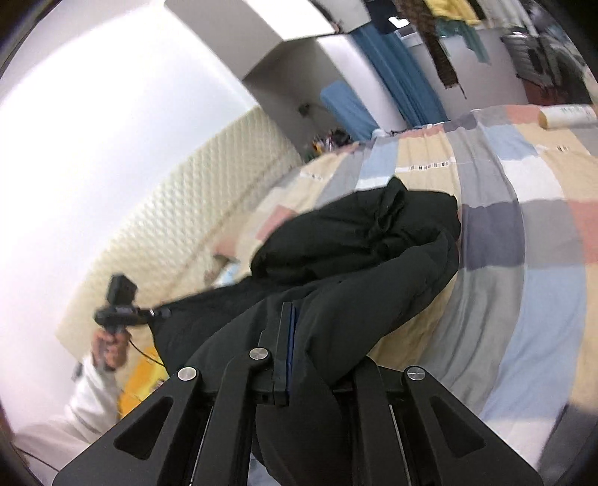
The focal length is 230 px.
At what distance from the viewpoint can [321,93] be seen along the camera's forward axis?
1.051 metres

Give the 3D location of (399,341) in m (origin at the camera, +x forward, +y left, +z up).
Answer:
(0.321, -0.165, -0.149)

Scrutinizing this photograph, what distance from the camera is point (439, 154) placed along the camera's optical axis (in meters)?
0.607

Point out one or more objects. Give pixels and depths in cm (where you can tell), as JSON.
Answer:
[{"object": "blue curtain", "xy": [404, 75], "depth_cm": 142.9}, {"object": "bed", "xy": [523, 292]}]

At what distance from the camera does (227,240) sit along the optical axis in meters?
1.025

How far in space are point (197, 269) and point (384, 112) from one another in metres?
1.762

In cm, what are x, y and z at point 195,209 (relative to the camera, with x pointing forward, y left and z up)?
(101.4, 48.6, 18.5)

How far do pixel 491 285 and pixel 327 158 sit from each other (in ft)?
3.192

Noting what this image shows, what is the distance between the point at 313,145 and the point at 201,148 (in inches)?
32.60

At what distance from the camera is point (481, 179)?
422mm

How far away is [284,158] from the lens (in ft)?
4.409

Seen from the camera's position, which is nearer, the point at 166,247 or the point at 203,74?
the point at 166,247

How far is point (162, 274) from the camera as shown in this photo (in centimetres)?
91.5

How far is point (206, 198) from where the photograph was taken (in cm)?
104.8

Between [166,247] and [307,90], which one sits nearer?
[166,247]

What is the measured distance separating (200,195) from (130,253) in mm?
437

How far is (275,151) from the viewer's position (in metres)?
1.300

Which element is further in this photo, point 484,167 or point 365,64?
point 365,64
